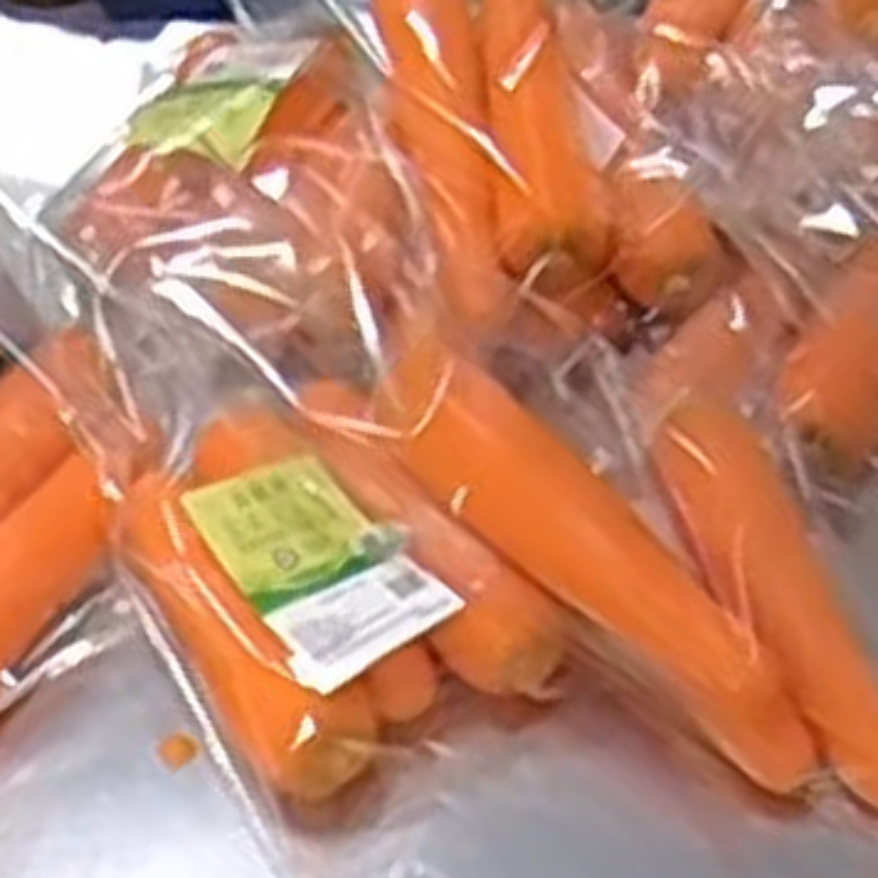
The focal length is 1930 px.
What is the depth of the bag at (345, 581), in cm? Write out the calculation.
Endpoints: (230, 409), (413, 723)
Actual span ≈ 13.3 cm
Apparent span = √((413 - 230)² + (723 - 409)²) = 363 px
Distance = focal length · actual span / apparent span = 1930 · 13.3 / 363 = 70.7 cm
